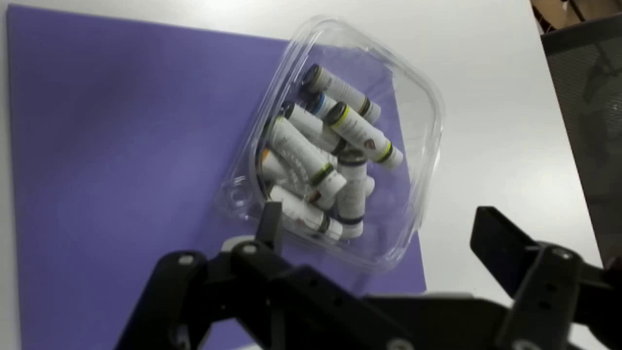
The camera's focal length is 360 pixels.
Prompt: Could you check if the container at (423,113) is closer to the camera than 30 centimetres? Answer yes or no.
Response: no

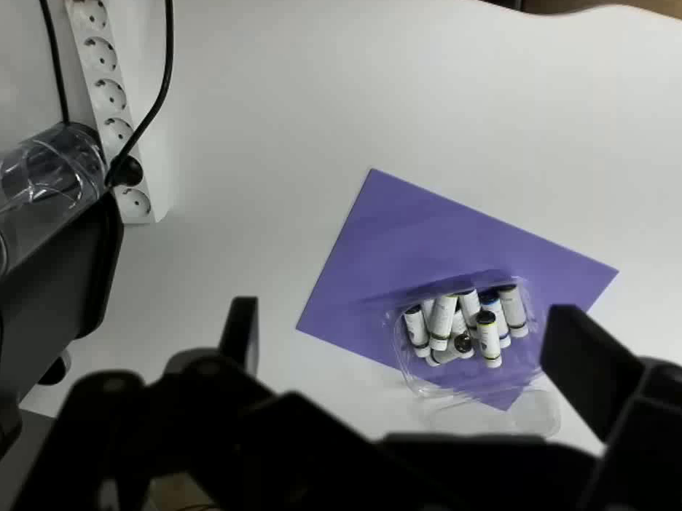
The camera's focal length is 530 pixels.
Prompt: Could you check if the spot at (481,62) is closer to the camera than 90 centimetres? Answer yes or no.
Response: yes

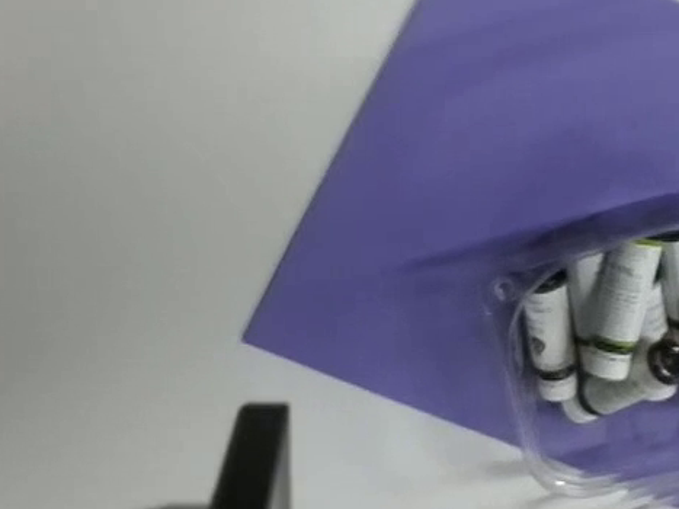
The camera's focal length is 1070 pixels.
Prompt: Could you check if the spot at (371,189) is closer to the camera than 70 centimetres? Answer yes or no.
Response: yes

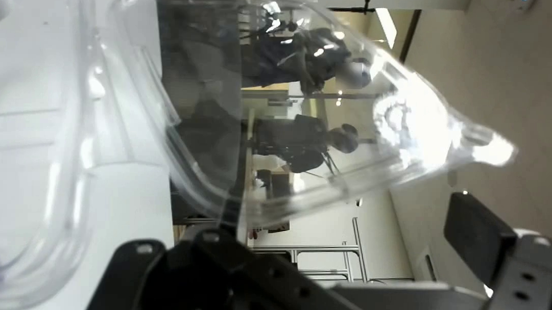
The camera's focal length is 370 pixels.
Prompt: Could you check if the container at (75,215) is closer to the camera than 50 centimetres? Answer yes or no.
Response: yes

